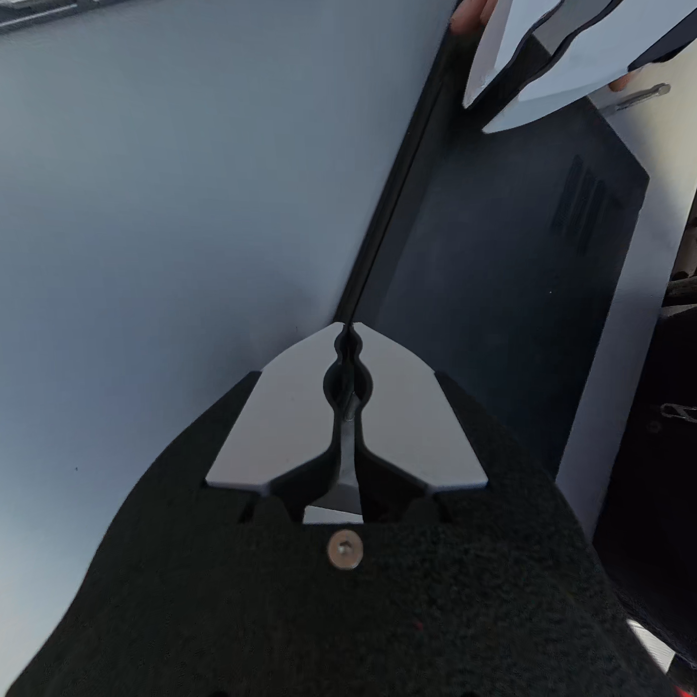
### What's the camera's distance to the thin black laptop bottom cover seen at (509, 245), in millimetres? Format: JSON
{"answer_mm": 189}

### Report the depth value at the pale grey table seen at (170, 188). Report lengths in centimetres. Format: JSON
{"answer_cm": 13.1}

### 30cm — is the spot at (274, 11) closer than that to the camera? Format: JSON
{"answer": true}

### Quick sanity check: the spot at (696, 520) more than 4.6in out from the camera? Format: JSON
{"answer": true}

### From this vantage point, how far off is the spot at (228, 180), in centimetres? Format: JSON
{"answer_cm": 14.0}

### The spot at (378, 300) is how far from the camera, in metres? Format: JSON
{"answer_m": 0.157}

